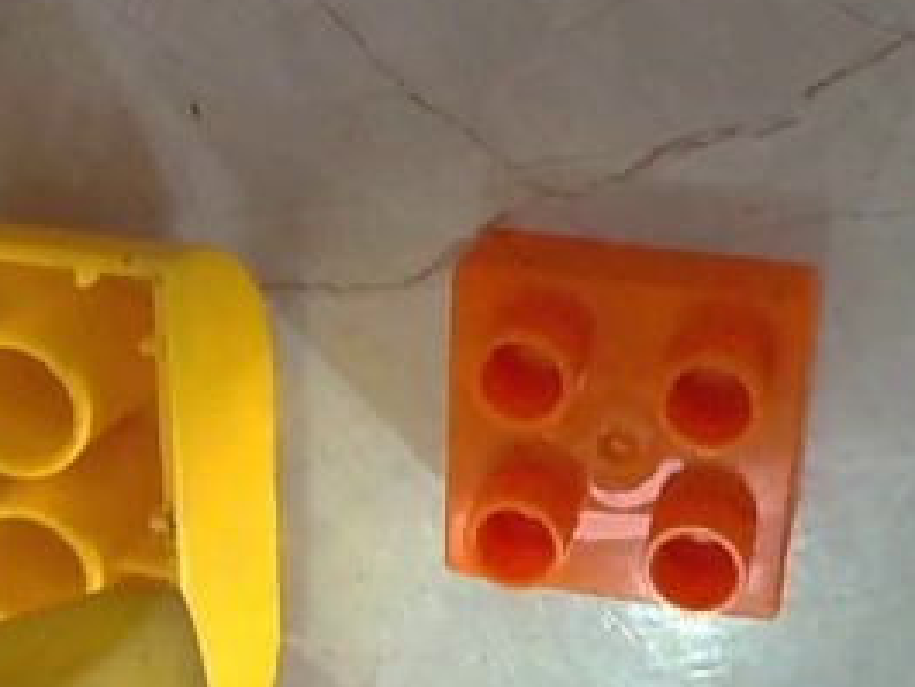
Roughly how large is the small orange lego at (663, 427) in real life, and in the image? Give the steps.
Real size ≈ 3.2 cm
Edges: (450, 403), (800, 443)
Size in pixels = √((800 - 450)² + (443 - 403)²) = 352 px
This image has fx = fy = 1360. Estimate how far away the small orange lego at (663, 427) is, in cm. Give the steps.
Distance = focal length · real size / size in pixels = 1360 · 3.2 / 352 = 12.4 cm
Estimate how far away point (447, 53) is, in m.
0.123
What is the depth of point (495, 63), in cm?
12.2
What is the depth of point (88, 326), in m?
0.111
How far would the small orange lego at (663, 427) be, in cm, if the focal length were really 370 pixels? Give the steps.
Distance = focal length · real size / size in pixels = 370 · 3.2 / 352 = 3.4 cm
